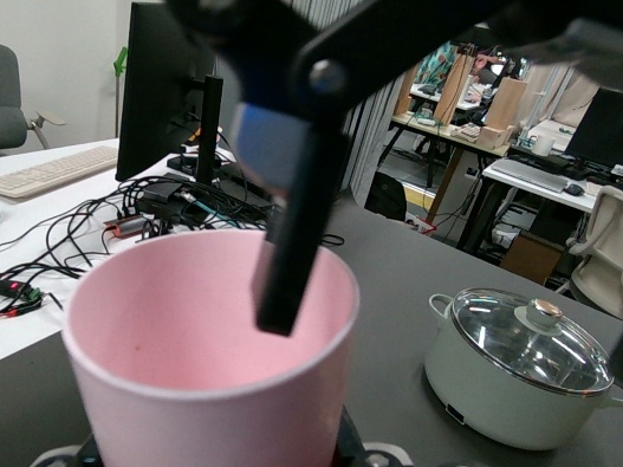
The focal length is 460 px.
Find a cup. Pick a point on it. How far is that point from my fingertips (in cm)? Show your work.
Where the fingertips would meet: pixel (231, 437), depth ~ 16.4 cm
Cup: pixel (213, 412), depth ~ 8.0 cm
Forward = object depth - fingertip depth = 8.0 - 16.4 = -8.4 cm
Right of the fingertips ~ 0.2 cm
Down from the fingertips ~ -3.6 cm
Total distance = sqrt(forward**2 + right**2 + down**2) = sqrt((-8.4)**2 + 0.2**2 + (-3.6)**2) = 9.1 cm
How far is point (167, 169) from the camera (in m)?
1.362
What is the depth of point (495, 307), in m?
0.721
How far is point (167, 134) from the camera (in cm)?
102.2
